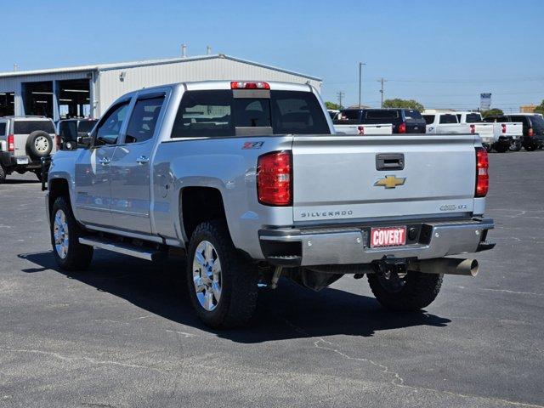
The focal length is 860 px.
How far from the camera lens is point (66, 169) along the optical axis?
9.82 metres

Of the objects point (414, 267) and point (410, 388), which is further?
point (414, 267)

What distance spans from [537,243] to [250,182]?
682 cm

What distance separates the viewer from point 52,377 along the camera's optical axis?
5.57 meters

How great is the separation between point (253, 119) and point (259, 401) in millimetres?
3999

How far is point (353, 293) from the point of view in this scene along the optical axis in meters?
8.61

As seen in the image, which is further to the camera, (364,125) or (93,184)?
(364,125)

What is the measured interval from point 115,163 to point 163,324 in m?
2.10

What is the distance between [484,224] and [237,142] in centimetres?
207

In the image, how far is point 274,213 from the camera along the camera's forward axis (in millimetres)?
6168

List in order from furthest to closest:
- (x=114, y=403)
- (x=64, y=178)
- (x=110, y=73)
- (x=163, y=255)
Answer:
(x=110, y=73), (x=64, y=178), (x=163, y=255), (x=114, y=403)

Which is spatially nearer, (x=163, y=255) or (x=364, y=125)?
(x=163, y=255)

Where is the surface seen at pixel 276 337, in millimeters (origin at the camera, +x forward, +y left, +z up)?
(6691, -36, -1040)

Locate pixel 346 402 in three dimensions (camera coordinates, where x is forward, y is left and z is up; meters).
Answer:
(5.05, -0.44, -1.16)

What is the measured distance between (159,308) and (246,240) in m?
1.80

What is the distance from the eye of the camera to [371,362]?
5.94 metres

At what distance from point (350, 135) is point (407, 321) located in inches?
72.8

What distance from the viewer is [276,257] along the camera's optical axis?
618 cm

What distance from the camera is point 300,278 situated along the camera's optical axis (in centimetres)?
678

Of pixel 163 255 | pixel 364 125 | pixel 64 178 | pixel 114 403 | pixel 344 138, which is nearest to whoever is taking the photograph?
pixel 114 403

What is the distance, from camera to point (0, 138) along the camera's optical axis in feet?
83.7

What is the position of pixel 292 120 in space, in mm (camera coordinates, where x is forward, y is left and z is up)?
(8781, -212, 853)

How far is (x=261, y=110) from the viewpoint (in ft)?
28.1
